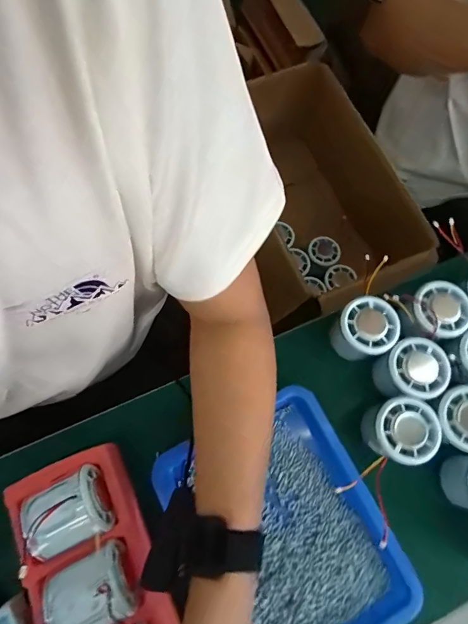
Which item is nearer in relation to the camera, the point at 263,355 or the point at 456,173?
the point at 263,355

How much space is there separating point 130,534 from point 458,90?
0.69m

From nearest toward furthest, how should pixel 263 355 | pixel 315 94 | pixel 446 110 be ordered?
pixel 263 355, pixel 446 110, pixel 315 94

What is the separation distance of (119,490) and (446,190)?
66.9cm

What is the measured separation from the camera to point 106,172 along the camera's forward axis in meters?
0.15

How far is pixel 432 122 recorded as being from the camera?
0.61 m

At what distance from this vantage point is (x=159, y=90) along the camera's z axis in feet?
0.47

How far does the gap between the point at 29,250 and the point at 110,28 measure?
0.09 metres

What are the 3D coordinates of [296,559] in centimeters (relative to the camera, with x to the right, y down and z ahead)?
(5.8, 22.9, 35.1)

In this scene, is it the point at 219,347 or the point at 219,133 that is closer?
the point at 219,133

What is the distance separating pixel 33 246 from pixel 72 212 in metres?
0.02

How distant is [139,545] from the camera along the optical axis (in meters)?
0.33

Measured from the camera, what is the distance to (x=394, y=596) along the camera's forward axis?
0.34m

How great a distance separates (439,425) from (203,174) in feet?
1.00

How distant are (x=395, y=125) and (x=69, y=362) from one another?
64.8 cm

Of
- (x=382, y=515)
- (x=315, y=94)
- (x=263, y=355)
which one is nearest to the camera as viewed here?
(x=263, y=355)

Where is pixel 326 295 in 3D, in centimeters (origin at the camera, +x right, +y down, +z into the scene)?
(13.1, -2.4, 53.7)

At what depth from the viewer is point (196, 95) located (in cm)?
16.0

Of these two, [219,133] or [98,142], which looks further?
[219,133]

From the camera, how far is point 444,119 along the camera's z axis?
0.59 metres

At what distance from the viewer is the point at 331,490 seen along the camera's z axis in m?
0.37

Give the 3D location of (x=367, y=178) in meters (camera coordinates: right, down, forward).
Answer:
(0.225, -0.225, 0.643)

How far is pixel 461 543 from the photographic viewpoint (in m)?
0.36
